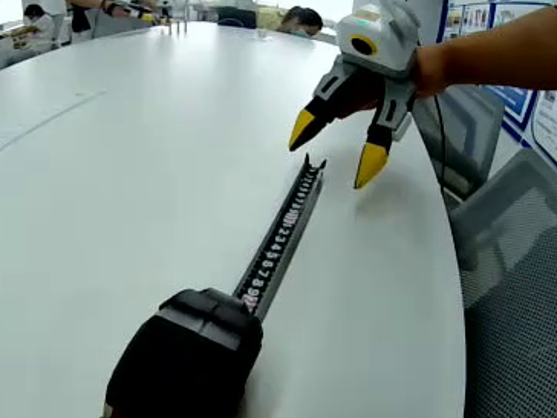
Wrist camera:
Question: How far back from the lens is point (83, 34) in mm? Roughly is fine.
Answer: approx. 1201mm

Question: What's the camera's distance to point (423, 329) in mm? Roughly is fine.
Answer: approx. 244mm

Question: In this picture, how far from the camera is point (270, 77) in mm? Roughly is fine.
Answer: approx. 749mm

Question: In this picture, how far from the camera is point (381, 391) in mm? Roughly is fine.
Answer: approx. 195mm

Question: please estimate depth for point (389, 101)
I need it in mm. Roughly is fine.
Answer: approx. 319mm

